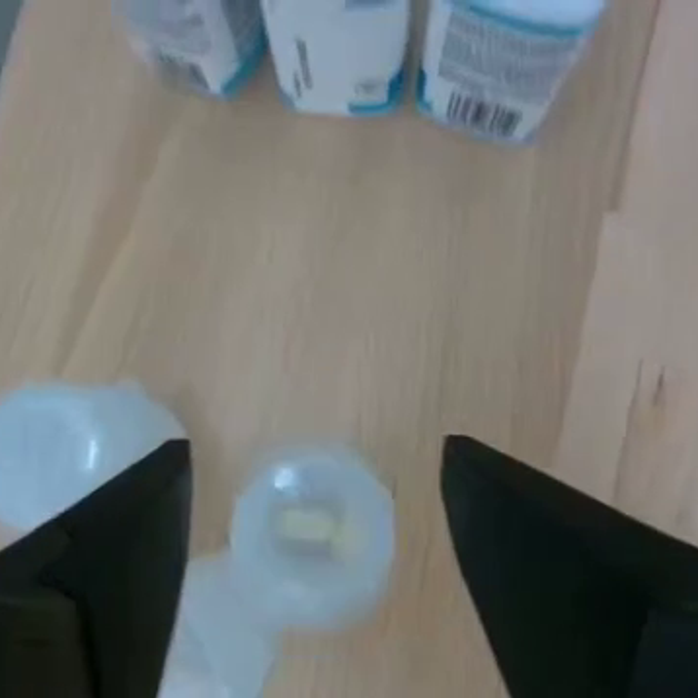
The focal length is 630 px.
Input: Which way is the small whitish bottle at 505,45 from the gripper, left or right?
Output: right
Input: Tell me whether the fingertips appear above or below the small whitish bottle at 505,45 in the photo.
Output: below
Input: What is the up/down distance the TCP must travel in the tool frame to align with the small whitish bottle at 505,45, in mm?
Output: 73 millimeters up
